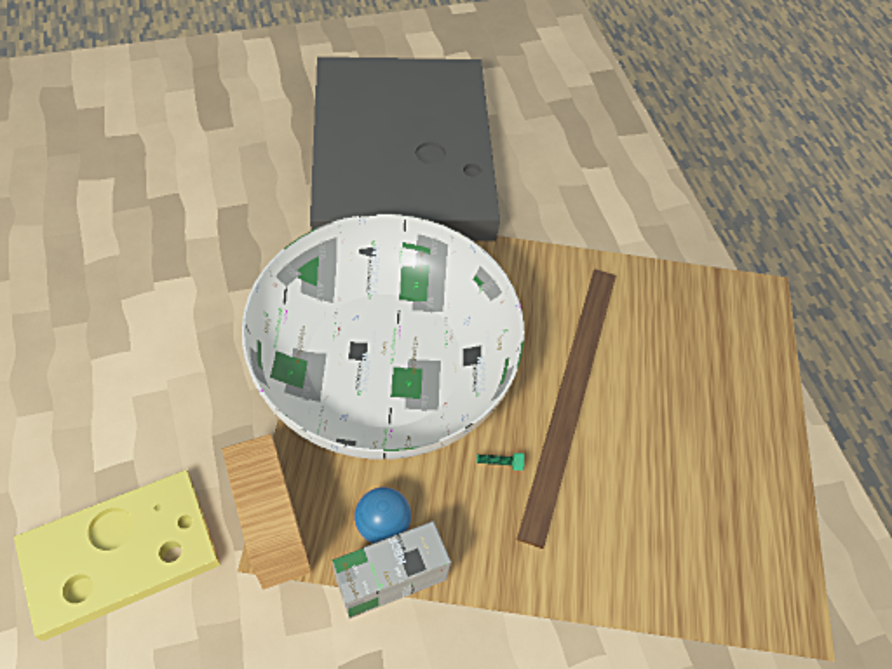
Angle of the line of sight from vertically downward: 32 degrees
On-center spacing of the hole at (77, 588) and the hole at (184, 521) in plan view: 8 centimeters
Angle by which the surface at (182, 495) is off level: 1 degree
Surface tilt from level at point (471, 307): 35 degrees
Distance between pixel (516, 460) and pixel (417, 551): 11 centimeters
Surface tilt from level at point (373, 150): 0 degrees
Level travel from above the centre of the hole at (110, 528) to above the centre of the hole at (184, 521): 5 centimeters
